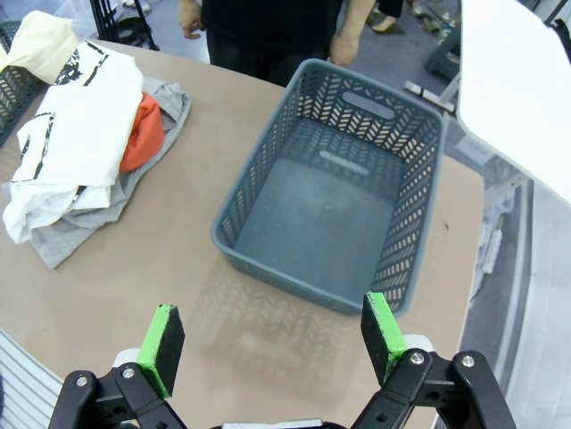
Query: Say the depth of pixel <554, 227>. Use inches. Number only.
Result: 53.1
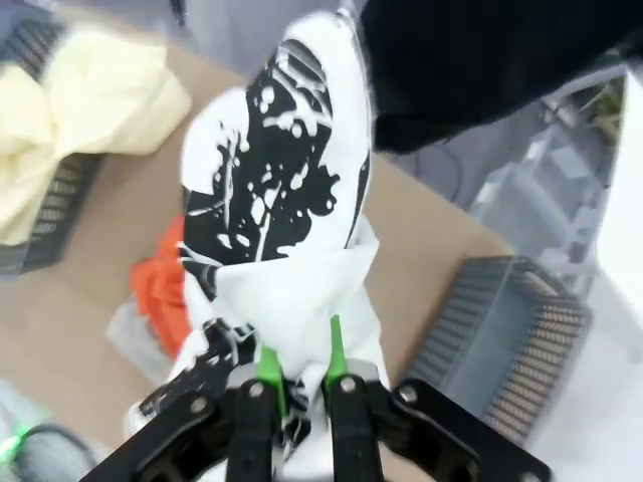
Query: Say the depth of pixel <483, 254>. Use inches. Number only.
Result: 21.6
